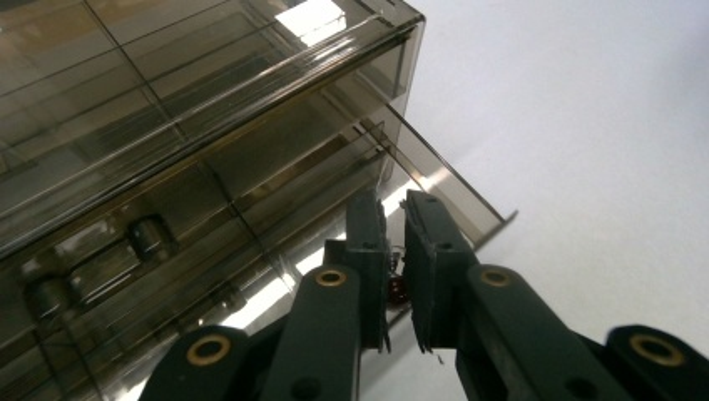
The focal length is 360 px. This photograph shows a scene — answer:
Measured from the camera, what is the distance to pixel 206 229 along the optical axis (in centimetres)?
13.2

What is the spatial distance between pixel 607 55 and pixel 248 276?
290mm

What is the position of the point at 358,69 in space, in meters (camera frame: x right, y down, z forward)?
(0.001, -0.041, 0.113)

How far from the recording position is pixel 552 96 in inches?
9.55

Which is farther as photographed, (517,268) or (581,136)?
(581,136)

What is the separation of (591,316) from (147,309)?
0.663 ft

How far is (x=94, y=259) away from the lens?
9.1 cm

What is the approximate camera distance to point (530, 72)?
0.252 metres

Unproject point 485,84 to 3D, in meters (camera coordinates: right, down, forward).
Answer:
(0.089, -0.079, 0.245)

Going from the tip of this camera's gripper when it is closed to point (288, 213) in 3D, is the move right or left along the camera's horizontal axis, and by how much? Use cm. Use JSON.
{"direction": "left", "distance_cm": 3.8}

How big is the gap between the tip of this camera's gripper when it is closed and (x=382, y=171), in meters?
0.076

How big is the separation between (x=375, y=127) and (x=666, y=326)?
0.172 m

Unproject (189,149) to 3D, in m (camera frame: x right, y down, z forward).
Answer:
(-0.042, -0.013, 0.092)

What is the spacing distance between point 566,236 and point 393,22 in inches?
5.94

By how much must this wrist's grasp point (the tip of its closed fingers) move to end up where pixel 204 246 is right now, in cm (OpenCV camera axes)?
(-6.7, 1.0, 2.5)

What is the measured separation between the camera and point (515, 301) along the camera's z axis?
0.211 ft

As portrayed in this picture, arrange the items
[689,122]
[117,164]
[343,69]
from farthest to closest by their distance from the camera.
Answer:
[689,122], [343,69], [117,164]

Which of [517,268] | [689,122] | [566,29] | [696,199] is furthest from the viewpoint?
[566,29]

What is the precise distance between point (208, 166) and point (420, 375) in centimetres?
12.9

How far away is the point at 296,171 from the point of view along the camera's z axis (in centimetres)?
13.7

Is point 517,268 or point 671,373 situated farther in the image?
point 517,268

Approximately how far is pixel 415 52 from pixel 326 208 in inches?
3.31

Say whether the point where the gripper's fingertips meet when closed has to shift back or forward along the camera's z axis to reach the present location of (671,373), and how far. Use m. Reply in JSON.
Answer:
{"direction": "back", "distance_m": 0.062}

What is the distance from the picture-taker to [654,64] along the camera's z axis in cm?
26.1

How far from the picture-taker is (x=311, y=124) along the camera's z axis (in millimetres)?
119

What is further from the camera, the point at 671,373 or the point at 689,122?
the point at 689,122

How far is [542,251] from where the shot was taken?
192mm
